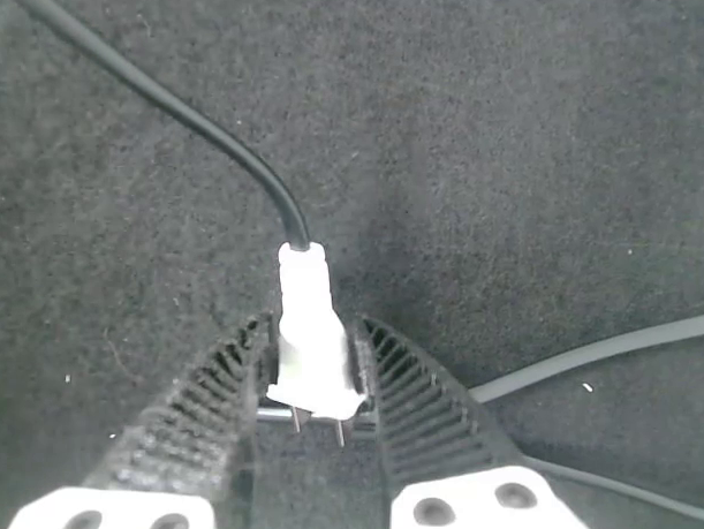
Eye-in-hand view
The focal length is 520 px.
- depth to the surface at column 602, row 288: 0.14 m
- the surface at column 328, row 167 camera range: 0.14 m
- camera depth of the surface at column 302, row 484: 0.14 m
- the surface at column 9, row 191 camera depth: 0.15 m
